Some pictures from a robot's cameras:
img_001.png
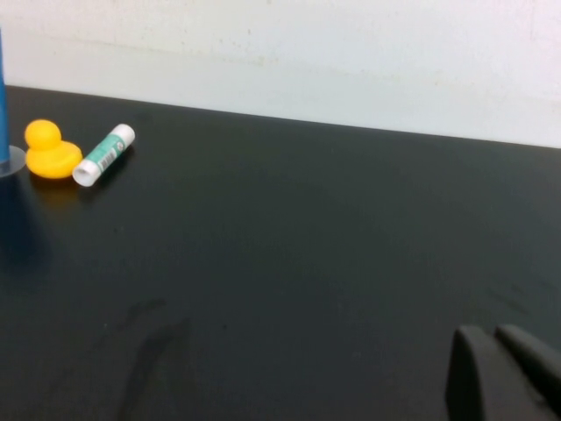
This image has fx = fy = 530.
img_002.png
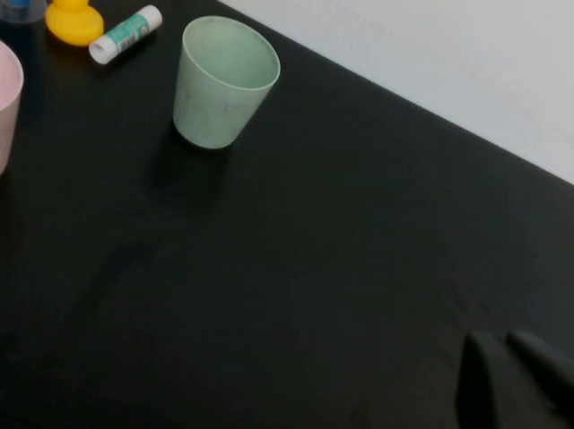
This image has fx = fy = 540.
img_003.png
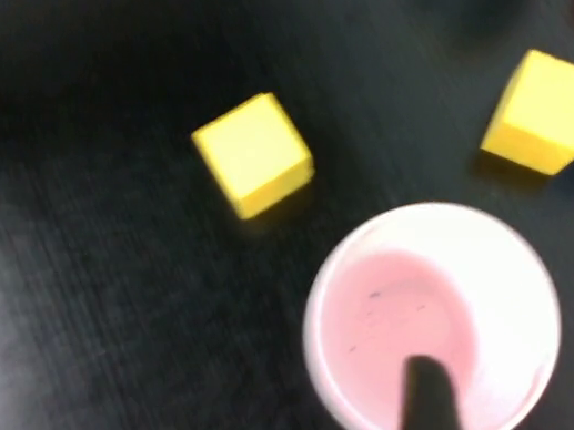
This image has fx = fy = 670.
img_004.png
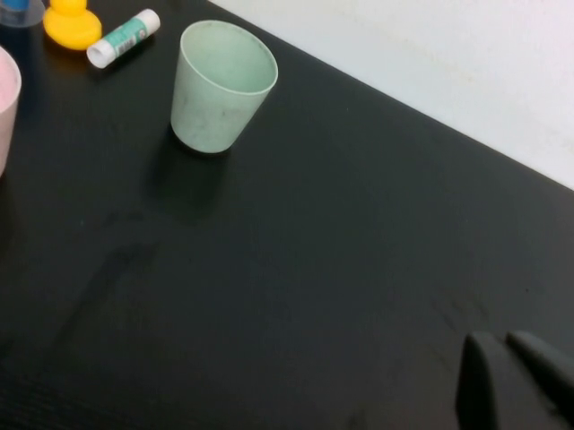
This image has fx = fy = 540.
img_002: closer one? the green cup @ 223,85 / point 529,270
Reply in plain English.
the green cup @ 223,85
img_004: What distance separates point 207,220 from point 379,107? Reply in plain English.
Around 32 centimeters, point to point.
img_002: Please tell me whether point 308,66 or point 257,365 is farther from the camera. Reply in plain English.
It would be point 308,66.
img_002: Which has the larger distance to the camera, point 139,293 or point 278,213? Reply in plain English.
Point 278,213 is the farther one.
